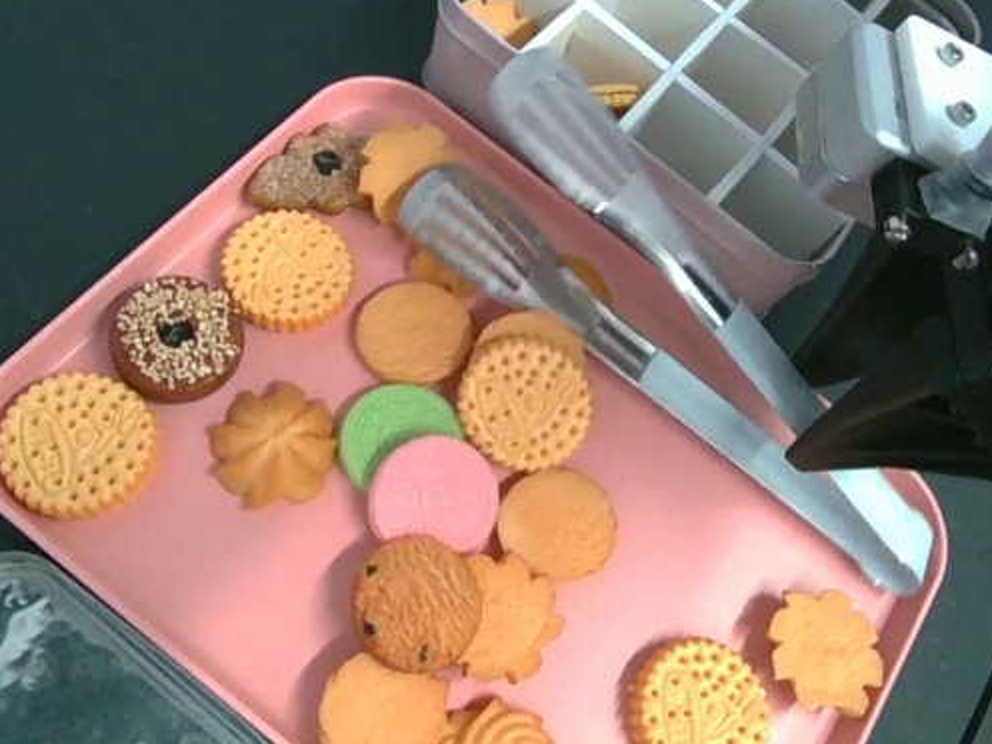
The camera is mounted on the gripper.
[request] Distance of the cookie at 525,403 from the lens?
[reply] 30.7 centimeters
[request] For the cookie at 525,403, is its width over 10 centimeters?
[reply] Nope
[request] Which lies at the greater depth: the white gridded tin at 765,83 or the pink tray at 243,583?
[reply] The white gridded tin
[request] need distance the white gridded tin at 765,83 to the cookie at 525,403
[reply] 17.3 centimeters
